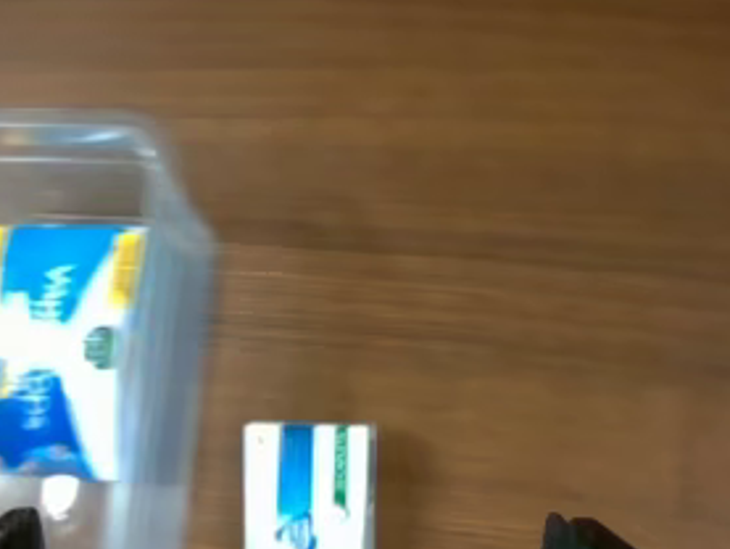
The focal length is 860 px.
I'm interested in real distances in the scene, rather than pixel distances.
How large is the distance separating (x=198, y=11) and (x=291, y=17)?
51mm

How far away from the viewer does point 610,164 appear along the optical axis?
399 mm

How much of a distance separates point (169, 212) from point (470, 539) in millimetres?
185

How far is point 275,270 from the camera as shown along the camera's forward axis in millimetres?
406

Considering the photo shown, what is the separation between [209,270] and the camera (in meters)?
0.41

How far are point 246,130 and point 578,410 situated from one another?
0.20m

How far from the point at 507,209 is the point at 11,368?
234mm

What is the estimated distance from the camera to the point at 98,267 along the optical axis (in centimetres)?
37.8

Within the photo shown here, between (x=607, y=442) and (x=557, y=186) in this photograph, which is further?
(x=557, y=186)

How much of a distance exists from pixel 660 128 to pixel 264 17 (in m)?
0.20

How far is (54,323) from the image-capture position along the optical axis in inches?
14.66

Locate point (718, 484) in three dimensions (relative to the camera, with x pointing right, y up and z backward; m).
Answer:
(0.144, -0.086, -0.362)

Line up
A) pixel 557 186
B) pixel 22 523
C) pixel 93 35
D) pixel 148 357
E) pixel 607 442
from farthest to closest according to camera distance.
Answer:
1. pixel 93 35
2. pixel 557 186
3. pixel 607 442
4. pixel 148 357
5. pixel 22 523

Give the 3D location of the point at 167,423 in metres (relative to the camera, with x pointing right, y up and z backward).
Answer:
(-0.090, -0.067, -0.387)

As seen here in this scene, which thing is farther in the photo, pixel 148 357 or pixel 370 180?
pixel 370 180

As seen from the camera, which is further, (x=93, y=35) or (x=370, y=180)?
(x=93, y=35)

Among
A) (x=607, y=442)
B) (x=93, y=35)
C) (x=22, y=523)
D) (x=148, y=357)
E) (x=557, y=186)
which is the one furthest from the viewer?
(x=93, y=35)

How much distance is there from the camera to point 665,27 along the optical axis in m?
0.41

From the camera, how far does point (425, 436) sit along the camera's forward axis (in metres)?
0.38

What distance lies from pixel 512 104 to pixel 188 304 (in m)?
0.18

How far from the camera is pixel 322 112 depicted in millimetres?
422

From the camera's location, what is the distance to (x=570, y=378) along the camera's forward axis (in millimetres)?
379

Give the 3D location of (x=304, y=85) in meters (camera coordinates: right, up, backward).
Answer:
(-0.031, 0.095, -0.427)
